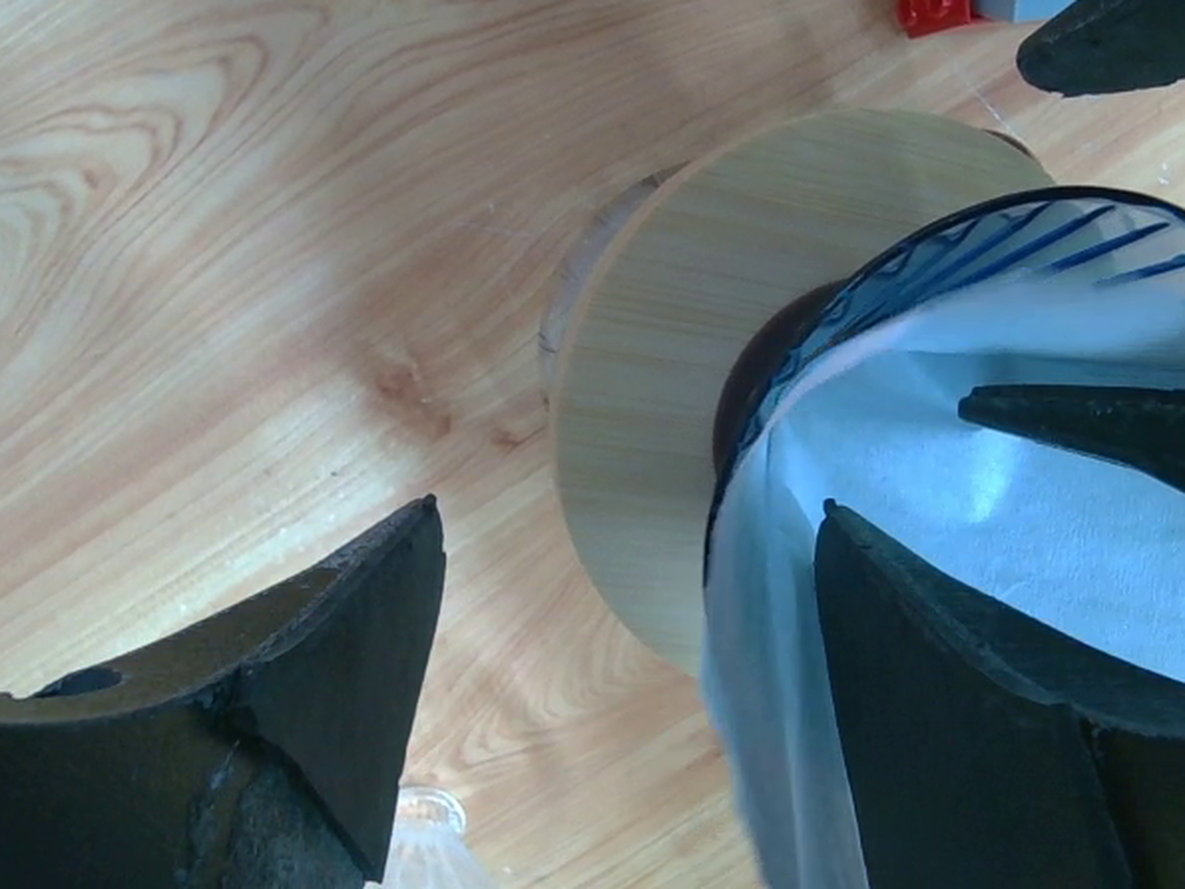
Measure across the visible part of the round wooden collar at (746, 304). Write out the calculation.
Actual size ≈ 9.6 cm
Edges: (574, 541), (889, 110)
Size in pixels = √((889 − 574)² + (541 − 110)²) = 534 px
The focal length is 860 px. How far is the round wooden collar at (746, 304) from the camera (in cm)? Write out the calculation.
Distance = focal length × actual size ÷ size in pixels = 860 × 9.6 ÷ 534 = 15.5 cm
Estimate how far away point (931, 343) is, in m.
0.137
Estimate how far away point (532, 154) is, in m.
0.244
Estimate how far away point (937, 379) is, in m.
0.143
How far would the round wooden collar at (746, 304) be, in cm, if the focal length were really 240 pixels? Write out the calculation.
Distance = focal length × actual size ÷ size in pixels = 240 × 9.6 ÷ 534 = 4.3 cm
